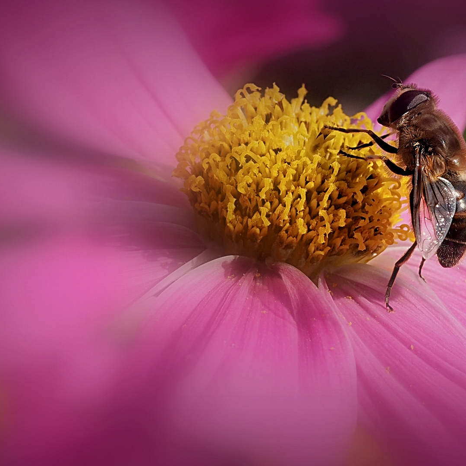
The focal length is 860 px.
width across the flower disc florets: 16mm
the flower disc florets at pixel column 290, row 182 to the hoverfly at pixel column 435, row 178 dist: 10mm
